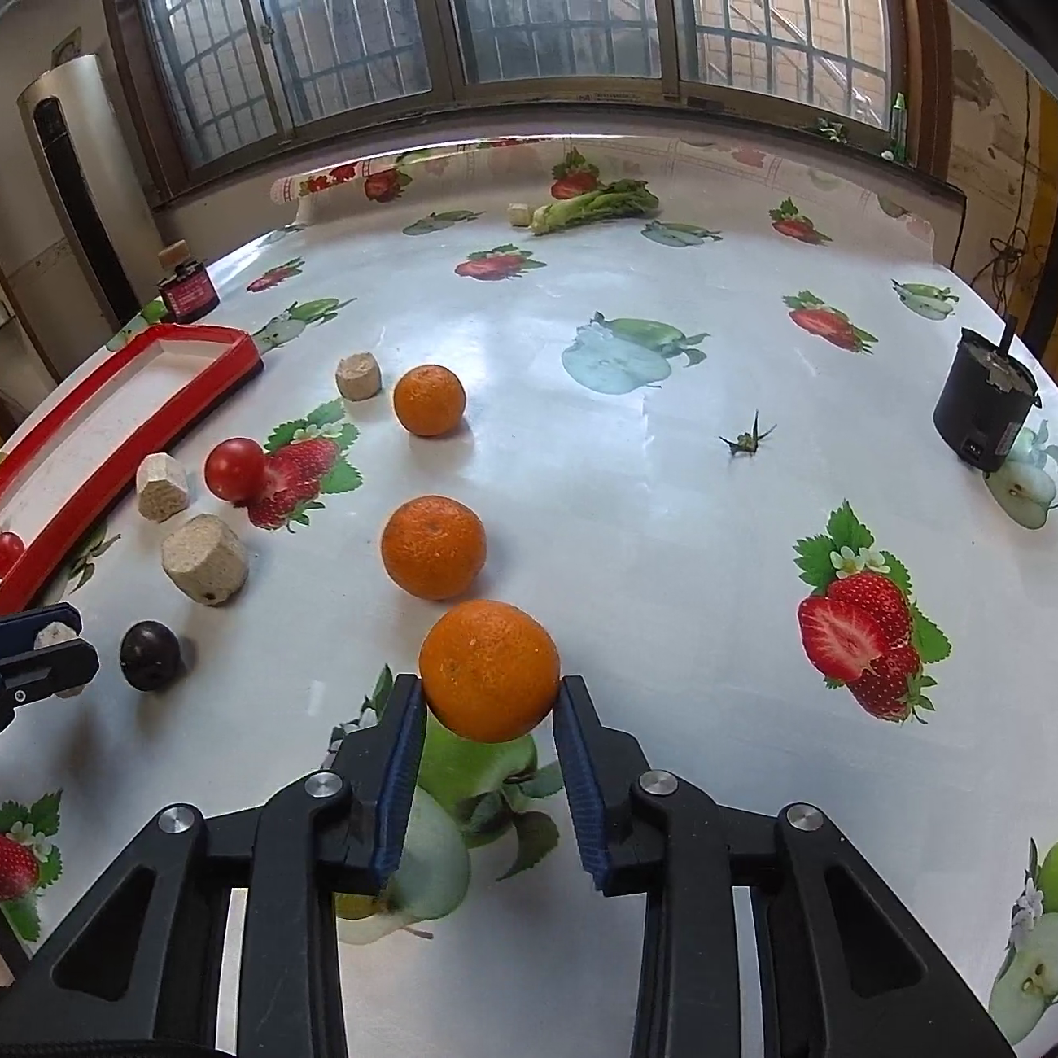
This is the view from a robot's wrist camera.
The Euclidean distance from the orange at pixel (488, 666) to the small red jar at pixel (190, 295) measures 52.8 cm.
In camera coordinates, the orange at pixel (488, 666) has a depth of 10.8 cm.
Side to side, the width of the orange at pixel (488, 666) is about 3.3 cm.
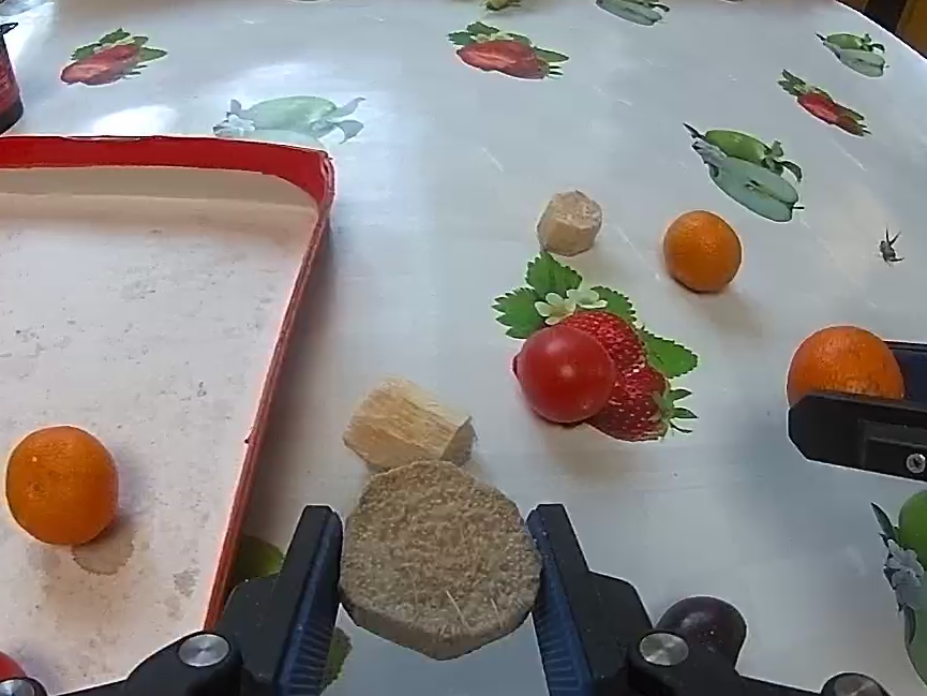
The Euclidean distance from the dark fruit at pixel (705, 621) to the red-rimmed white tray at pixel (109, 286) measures 24.2 cm.
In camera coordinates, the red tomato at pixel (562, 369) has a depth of 20.8 cm.
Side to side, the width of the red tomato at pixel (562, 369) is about 3.1 cm.
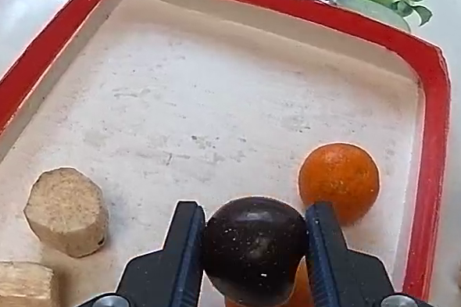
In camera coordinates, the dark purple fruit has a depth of 10.8 cm.
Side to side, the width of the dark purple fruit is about 2.4 cm.
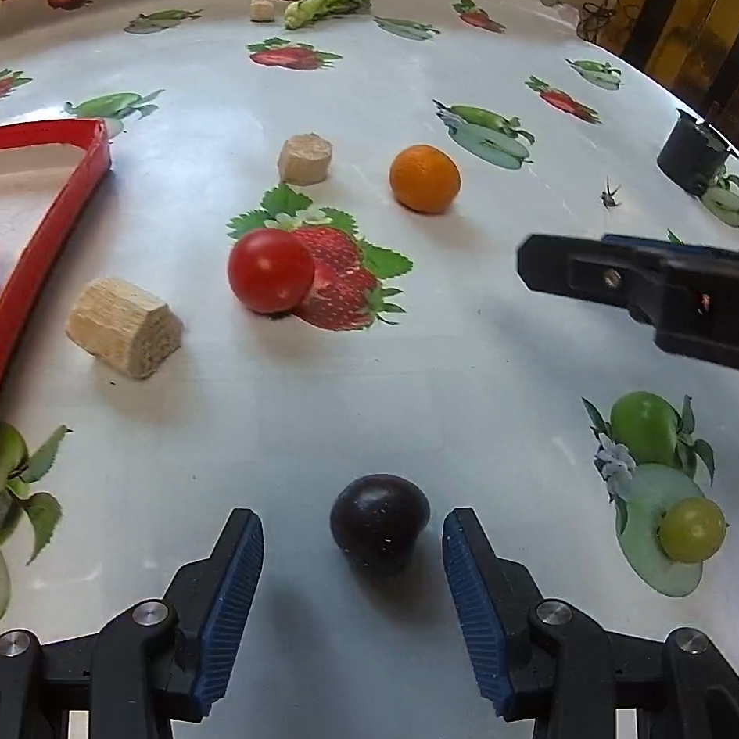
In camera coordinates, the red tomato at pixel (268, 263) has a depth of 16.0 cm.
